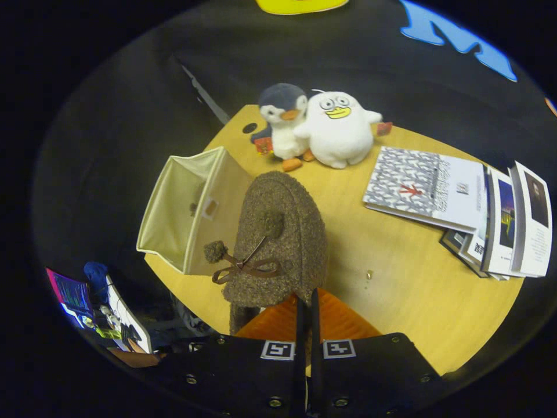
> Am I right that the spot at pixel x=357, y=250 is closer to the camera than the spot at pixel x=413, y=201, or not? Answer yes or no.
No.
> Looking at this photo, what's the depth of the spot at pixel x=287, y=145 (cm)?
Estimated at 39.6 centimeters.
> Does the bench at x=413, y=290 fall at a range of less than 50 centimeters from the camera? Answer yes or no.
Yes.
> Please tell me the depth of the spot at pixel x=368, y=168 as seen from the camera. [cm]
It's about 39.3 centimeters away.
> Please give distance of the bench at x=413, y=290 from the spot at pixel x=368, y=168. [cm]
~32.1 centimeters
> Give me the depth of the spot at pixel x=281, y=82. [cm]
Looks like 53.0 centimeters.
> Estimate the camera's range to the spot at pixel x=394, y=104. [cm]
Around 39.7 centimeters.
